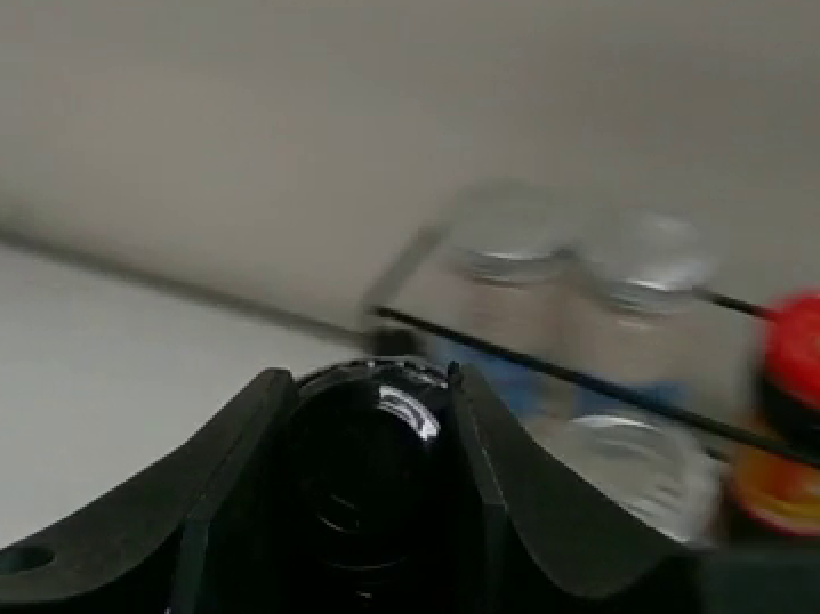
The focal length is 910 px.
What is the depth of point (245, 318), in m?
0.768
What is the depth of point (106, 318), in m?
0.772
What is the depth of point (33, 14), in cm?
67.6
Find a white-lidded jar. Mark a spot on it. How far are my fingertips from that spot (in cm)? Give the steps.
Where the fingertips would meet: at (372, 386), depth ≈ 14.9 cm
White-lidded jar: at (645, 263), depth ≈ 37.7 cm
Forward = object depth - fingertip depth = 37.7 - 14.9 = 22.8 cm
Right of the fingertips ≈ 10.6 cm
Down from the fingertips ≈ -2.1 cm
Distance = √(forward² + right² + down²) = √(22.8² + 10.6² + (-2.1)²) = 25.2 cm
